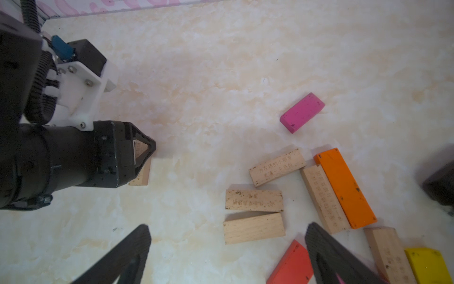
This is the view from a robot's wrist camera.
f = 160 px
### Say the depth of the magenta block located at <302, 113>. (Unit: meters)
About 0.238 m.

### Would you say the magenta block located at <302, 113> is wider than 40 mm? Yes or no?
No.

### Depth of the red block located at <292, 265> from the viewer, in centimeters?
About 18.3 cm.

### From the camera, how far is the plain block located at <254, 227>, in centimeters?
About 20.1 cm.

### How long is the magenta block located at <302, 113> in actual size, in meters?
About 0.064 m.

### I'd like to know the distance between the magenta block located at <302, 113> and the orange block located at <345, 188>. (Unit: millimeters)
About 109 mm.

